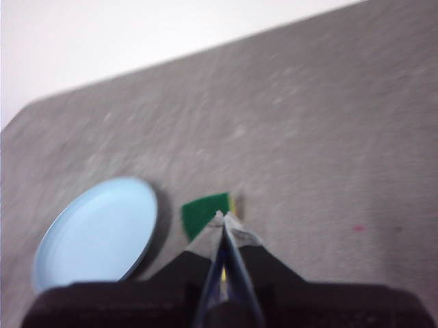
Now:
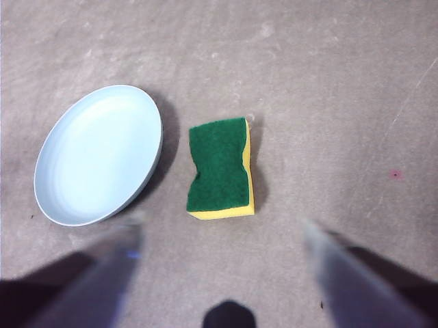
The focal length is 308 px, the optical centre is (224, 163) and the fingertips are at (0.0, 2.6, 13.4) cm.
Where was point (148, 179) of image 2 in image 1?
[144, 254]
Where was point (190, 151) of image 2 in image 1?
[182, 226]
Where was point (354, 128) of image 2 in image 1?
[318, 196]
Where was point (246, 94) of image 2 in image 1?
[228, 178]
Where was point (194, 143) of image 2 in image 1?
[185, 217]
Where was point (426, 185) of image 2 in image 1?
[385, 234]
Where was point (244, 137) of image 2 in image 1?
[229, 206]
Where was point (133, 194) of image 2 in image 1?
[129, 268]
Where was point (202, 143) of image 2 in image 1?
[192, 217]
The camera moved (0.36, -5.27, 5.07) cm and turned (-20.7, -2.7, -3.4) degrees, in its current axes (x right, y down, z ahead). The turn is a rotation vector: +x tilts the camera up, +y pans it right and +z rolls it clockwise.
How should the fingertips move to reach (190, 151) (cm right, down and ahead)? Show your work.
In image 1: (182, 226)
Lens distortion: small
Without the rotation = (182, 226) rotated by (20.7, 2.7, 3.4) degrees = (197, 111)
Shift in y = 111 − 151 = -40 px
Pixels from centre = 111 − 163 = -52 px
Depth = (focal length × move down − pixels from centre × move ahead) ÷ shift = (308 × (-5.27) − (-52) × 5.07) ÷ (-40) = (-1623.16 − (-263.64)) ÷ (-40) = -1359.52 ÷ (-40) = 34.0 cm
Right of the camera = (x − centre x) × depth ÷ focal length = (190 − 224) × 34.0 ÷ 308 = -3.8 cm
Down from the camera = (y − centre y) × depth ÷ focal length = (151 − 163) × 34.0 ÷ 308 = -1.3 cm
Offset = (right, down, depth) − fingertips = (-3.8, -1.3, 34.0) − (0.0, 2.6, 13.4) = (-3.8, -3.9, 20.6) cm
If I closed now, would that point be between the fingertips? no
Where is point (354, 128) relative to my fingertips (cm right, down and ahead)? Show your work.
In image 1: (318, 196)
Lens distortion: small
Without the rotation = (318, 196) rotated by (20.7, 2.7, 3.4) degrees = (338, 89)
Shift in y = 89 − 128 = -39 px
Pixels from centre = 89 − 163 = -74 px
Depth = (focal length × move down − pixels from centre × move ahead) ÷ shift = (308 × (-5.27) − (-74) × 5.07) ÷ (-39) = (-1623.16 − (-375.18)) ÷ (-39) = -1247.98 ÷ (-39) = 32.0 cm
Right of the camera ≈ 13.4 cm
Down from the camera ≈ -3.5 cm
Offset = (right, down, depth) − fingertips = (13.4, -3.5, 32.0) − (0.0, 2.6, 13.4) = (13.4, -6.1, 18.6) cm
If I closed now, would that point be between the fingertips? no
